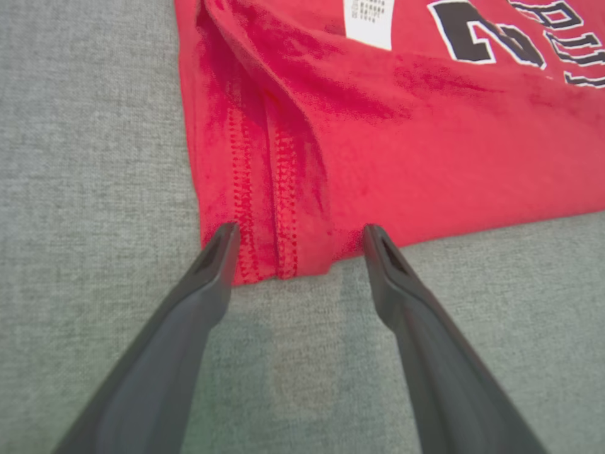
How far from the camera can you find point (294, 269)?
104mm

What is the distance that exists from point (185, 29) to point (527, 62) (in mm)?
192

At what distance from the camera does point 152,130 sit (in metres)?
0.103

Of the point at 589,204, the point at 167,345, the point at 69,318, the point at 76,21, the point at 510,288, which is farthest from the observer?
the point at 589,204

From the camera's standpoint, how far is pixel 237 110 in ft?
0.365

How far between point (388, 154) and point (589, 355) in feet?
0.457

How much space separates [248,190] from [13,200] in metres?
0.071

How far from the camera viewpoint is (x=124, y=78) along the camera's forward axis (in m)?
0.105

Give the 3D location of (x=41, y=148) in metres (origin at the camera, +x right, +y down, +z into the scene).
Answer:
(-0.083, -0.025, 0.091)

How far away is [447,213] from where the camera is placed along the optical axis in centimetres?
13.0

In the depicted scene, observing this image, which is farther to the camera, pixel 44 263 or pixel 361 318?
pixel 361 318

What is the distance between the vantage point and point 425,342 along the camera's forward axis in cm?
6.8

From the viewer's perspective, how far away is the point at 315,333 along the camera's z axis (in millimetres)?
106

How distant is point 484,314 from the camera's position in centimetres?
13.0

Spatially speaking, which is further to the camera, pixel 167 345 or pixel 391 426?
pixel 391 426

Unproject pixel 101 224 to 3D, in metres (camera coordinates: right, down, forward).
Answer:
(-0.062, -0.001, 0.092)

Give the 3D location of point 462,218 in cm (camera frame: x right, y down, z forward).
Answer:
(6.9, -0.4, 13.2)

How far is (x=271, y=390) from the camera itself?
9.8 cm

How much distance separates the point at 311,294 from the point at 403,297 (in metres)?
0.038

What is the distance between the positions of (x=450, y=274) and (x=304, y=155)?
3.04 inches

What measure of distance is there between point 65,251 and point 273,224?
64mm

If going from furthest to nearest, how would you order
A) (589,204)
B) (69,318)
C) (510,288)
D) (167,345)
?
(589,204), (510,288), (69,318), (167,345)

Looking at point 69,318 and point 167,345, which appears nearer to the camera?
point 167,345
